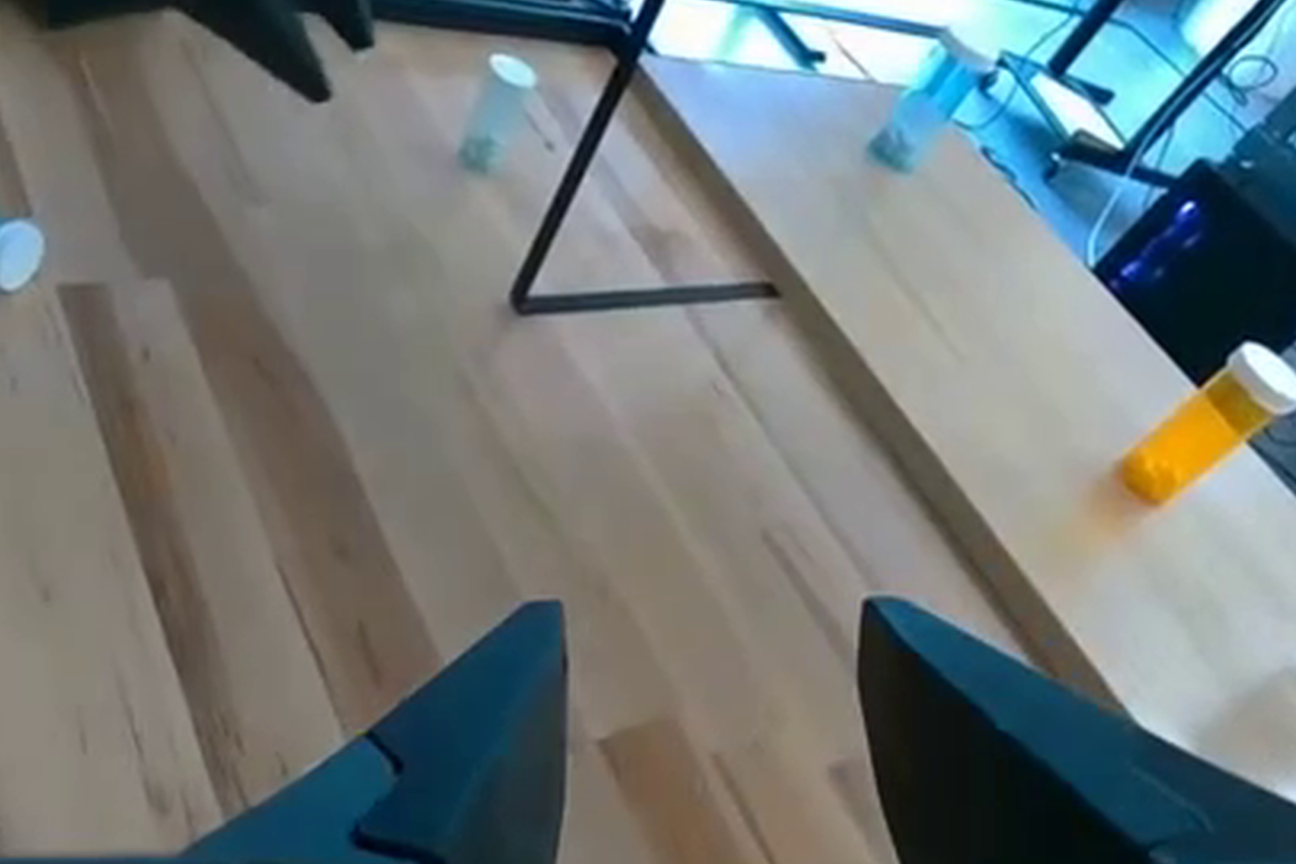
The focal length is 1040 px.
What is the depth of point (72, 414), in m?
0.381
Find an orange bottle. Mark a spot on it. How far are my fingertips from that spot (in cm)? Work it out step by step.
Where the fingertips would meet: pixel (732, 641), depth: about 10.9 cm
Orange bottle: pixel (1256, 392), depth: about 34.0 cm
Forward = object depth - fingertip depth = 34.0 - 10.9 = 23.1 cm
Right of the fingertips: about 19.5 cm
Down from the fingertips: about -4.2 cm
Straight-line distance = sqrt(forward^2 + right^2 + down^2) = sqrt(23.1^2 + 19.5^2 + (-4.2)^2) = 30.5 cm
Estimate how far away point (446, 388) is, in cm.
47.1
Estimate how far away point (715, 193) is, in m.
0.403
